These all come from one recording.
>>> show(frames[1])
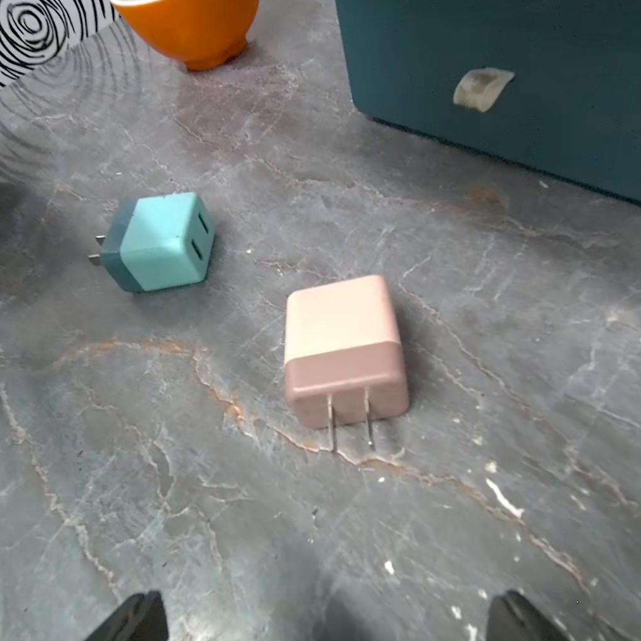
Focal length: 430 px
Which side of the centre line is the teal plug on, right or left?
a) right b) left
b) left
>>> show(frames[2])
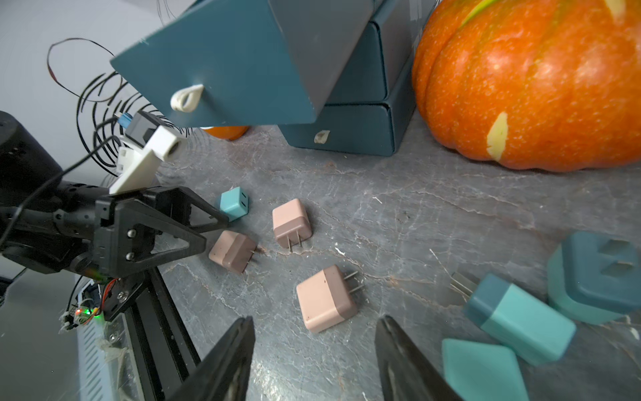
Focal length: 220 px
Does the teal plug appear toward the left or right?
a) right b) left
a) right
